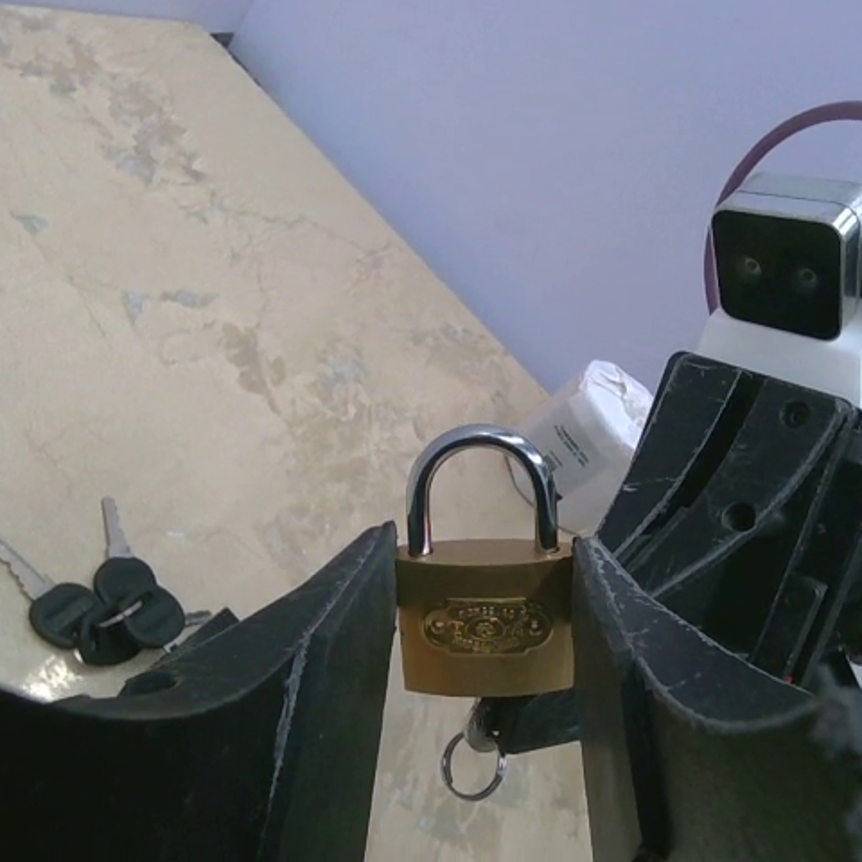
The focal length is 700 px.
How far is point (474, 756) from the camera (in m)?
0.417
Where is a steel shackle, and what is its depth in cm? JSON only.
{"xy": [462, 439], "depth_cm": 14.3}
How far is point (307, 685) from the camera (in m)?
0.076
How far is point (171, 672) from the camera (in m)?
0.078
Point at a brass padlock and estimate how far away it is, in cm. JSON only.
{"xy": [485, 602], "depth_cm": 14.3}
